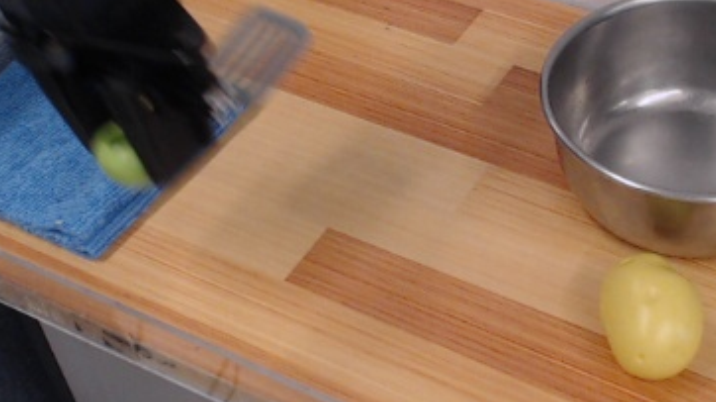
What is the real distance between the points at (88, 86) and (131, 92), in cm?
5.2
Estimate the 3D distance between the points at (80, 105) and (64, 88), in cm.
1.0
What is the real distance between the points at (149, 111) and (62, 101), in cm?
4.5
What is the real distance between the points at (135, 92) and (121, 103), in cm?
1.1
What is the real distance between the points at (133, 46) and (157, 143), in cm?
4.0
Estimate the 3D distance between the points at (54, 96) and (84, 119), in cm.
1.4
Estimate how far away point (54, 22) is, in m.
0.372
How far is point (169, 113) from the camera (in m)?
0.386
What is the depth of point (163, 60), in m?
0.376
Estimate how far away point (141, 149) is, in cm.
39.7
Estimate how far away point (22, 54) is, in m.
0.395
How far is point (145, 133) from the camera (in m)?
0.385
